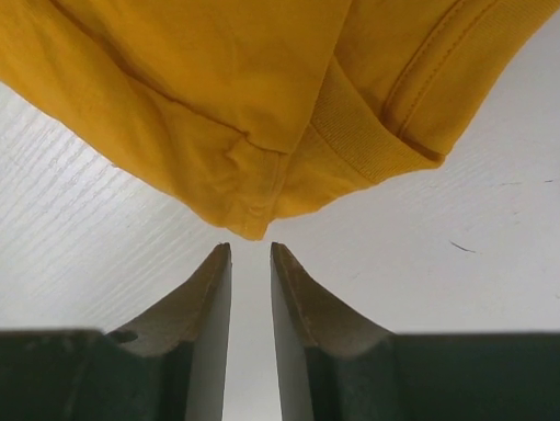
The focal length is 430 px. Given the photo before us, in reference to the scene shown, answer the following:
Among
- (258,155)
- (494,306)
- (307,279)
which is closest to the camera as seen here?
(307,279)

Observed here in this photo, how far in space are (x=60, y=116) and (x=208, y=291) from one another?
8.5cm

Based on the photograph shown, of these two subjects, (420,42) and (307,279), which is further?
(420,42)

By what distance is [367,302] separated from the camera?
0.236m

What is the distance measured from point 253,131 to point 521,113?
9.7 centimetres

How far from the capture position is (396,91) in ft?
0.491

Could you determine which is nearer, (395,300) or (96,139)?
(96,139)

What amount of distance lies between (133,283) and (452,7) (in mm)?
198

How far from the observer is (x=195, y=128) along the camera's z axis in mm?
148

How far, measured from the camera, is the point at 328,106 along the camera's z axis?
147 mm

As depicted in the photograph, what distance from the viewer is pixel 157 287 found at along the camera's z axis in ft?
0.774

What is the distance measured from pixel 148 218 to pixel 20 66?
3.63 inches

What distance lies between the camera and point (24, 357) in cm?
3.1

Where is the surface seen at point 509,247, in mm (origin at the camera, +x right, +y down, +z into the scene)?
(106, 17, 204)

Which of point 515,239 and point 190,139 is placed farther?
point 515,239

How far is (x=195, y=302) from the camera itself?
91 millimetres

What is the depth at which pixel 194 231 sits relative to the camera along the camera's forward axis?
0.674 ft

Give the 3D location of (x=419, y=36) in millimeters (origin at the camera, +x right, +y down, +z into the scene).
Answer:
(44, -55, 137)

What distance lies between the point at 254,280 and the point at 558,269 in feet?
0.485

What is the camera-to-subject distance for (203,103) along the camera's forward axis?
0.477 ft

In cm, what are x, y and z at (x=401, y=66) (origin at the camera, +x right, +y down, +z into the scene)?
(4.1, -4.8, 14.5)

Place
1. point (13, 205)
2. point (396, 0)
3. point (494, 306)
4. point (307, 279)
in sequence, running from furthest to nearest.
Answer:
1. point (494, 306)
2. point (13, 205)
3. point (396, 0)
4. point (307, 279)

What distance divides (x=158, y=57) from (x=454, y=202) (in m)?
0.133
